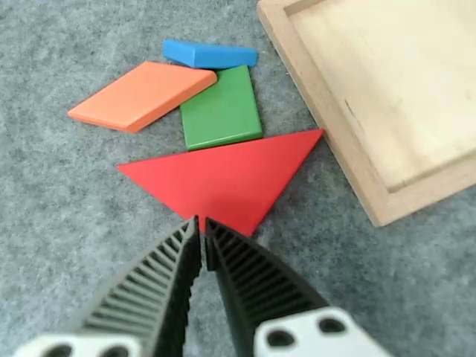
If you convert top-origin pixel y to y-up coordinates using y' = height - y, which has the smaller y', the red triangle or the green square? -> the red triangle
If objects were handed over in order from the top of the image to the bottom, which of the green square or the red triangle would be handed over last? -> the red triangle
